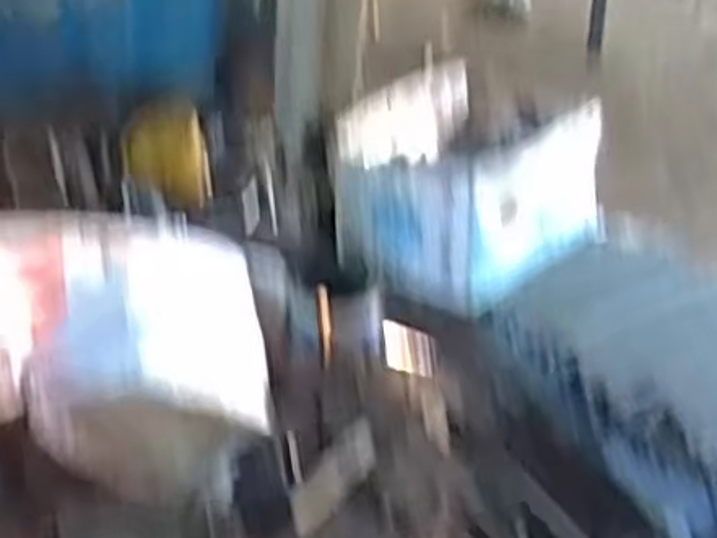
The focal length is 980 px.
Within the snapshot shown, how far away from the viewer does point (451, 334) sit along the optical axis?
125.6 cm

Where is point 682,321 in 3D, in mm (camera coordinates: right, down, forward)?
(387, 62, 1173)

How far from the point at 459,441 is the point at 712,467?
0.28 meters

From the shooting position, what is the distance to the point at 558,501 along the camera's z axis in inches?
41.47

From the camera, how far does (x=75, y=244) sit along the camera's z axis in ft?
3.27

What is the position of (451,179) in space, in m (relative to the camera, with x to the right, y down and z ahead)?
(0.113, -0.109, 1.194)

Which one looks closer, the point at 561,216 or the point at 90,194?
the point at 90,194

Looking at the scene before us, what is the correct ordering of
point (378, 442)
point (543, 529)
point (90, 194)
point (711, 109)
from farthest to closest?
point (711, 109)
point (90, 194)
point (543, 529)
point (378, 442)

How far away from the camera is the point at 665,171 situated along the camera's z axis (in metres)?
1.76

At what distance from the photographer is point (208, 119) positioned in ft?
4.28

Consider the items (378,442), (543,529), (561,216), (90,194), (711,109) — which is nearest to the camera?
(378,442)

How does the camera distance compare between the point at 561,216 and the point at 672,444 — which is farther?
the point at 561,216

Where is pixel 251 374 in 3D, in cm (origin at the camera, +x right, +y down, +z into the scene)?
(-10.8, 10.6, 99.2)

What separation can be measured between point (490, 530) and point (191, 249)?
45.0 centimetres

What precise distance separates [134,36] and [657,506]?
0.94 m

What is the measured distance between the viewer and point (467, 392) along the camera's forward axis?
3.920 feet

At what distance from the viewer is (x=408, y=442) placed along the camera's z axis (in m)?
0.84

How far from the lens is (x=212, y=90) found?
4.960 feet

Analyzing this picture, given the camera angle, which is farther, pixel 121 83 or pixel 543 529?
pixel 121 83

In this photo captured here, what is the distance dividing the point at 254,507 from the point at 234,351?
250 mm

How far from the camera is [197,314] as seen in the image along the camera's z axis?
1057 mm

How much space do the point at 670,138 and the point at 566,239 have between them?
579mm

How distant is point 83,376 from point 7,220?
0.19 meters
